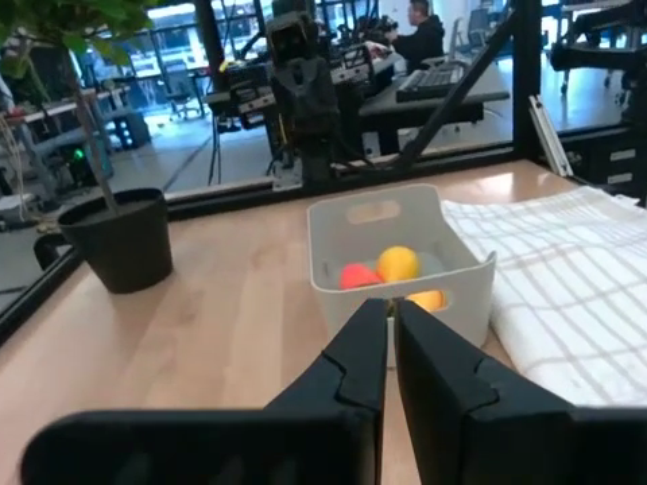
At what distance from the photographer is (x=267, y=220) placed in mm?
690

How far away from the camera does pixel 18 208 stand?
146.18 inches

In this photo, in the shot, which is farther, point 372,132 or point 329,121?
point 372,132

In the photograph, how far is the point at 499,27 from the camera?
667 mm

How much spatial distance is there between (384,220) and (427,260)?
0.066 meters

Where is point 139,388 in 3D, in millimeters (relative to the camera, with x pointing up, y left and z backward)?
(-123, 154, -376)

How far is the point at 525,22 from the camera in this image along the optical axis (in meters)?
0.657

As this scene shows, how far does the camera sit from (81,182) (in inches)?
183.56

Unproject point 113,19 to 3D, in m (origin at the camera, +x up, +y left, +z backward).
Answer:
(0.225, 0.211, -0.454)

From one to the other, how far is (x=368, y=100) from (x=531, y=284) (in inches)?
34.44

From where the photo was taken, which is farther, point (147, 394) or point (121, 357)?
point (121, 357)

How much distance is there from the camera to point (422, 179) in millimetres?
744

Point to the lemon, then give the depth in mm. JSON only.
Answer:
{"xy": [398, 263], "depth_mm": 394}

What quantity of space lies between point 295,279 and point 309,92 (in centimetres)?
22.5

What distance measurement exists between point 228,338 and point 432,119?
511 mm

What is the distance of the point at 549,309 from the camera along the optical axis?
351 mm

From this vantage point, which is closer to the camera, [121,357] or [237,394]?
[237,394]

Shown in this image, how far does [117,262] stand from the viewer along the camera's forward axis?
510mm
